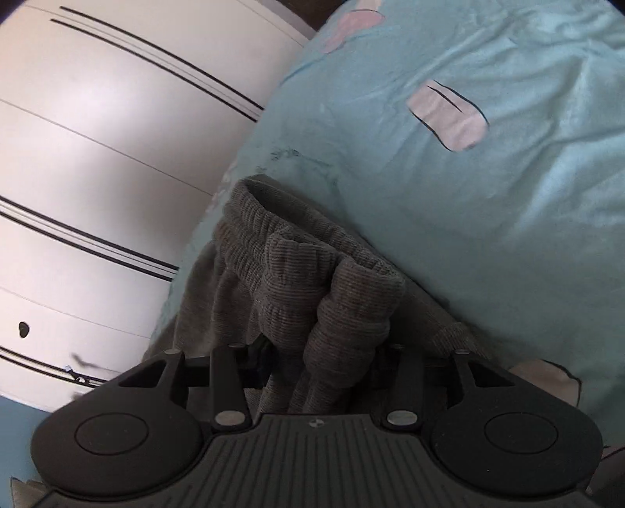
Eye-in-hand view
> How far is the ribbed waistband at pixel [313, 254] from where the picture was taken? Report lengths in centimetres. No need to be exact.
~10 cm
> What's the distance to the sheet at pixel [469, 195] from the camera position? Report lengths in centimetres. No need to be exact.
~14 cm
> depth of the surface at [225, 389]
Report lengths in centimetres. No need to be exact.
~7 cm
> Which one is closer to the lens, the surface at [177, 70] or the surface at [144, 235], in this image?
the surface at [177, 70]
